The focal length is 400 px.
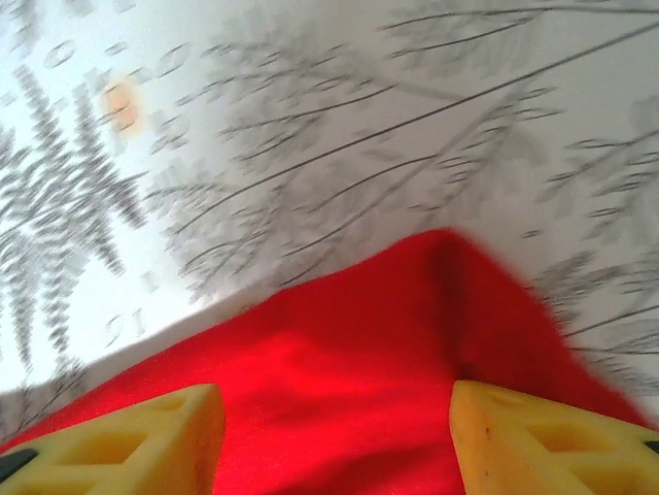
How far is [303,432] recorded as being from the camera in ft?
0.370

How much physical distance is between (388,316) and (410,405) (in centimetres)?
2.4

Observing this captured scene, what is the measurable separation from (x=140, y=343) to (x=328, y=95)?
0.101 m

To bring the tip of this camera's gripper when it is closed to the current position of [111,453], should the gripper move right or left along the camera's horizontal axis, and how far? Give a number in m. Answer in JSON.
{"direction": "left", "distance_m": 0.041}

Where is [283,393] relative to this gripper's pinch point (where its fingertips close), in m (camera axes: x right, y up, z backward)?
(-0.015, -0.005, -0.019)

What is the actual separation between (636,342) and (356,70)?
0.087 m

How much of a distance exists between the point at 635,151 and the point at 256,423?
0.115m

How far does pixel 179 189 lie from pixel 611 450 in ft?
0.383

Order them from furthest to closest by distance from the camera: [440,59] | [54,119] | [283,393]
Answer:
[54,119], [283,393], [440,59]

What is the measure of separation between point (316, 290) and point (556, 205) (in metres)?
0.060

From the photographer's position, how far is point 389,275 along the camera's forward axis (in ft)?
0.325

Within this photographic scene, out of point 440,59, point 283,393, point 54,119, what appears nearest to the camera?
point 440,59

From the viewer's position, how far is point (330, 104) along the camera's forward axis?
10.0 centimetres

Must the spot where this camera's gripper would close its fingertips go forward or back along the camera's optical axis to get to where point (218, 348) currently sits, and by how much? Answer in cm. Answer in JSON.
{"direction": "forward", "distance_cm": 2.6}

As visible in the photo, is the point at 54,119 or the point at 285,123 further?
the point at 54,119

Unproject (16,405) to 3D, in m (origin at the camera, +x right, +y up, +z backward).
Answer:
(-0.130, -0.065, -0.164)

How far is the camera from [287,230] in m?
0.110

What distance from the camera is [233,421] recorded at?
0.391 feet

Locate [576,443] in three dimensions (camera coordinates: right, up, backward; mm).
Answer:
(43, -35, -70)

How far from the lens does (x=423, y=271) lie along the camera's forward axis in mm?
96

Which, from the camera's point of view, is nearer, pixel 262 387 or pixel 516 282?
pixel 516 282

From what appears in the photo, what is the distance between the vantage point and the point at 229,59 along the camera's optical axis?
0.354 feet

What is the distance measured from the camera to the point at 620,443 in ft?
0.204

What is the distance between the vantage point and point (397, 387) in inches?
3.97

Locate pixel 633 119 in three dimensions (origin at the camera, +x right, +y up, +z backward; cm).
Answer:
(6.0, 2.6, -8.0)

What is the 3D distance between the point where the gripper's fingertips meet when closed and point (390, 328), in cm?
2.1
